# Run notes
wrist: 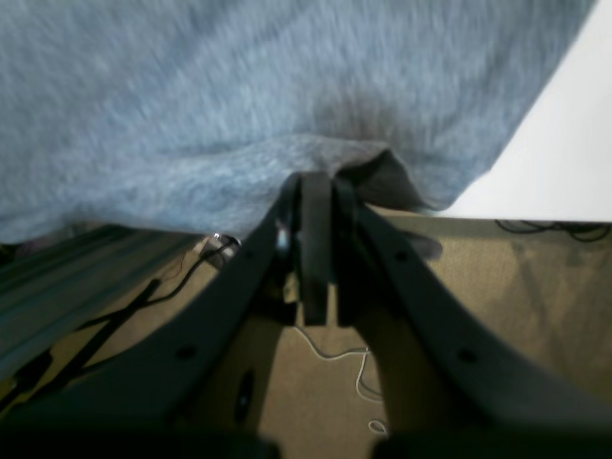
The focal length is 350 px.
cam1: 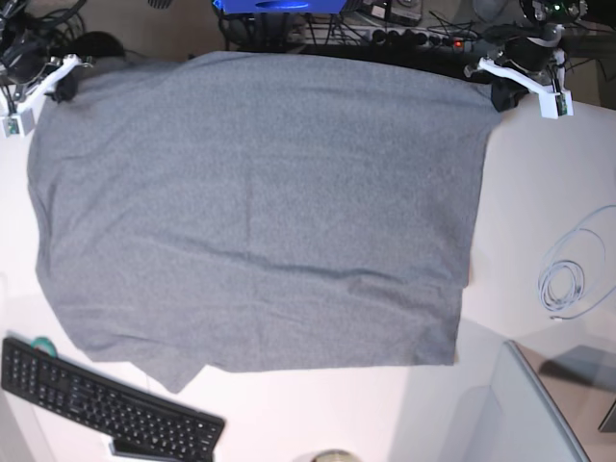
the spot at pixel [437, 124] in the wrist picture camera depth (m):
0.125
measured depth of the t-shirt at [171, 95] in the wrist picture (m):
0.136
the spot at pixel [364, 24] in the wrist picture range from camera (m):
0.119
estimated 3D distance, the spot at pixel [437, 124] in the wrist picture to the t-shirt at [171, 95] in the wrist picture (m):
0.100
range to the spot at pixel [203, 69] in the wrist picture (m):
0.131
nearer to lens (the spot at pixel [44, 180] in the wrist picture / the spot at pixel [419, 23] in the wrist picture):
spot at pixel [419, 23] in the wrist picture
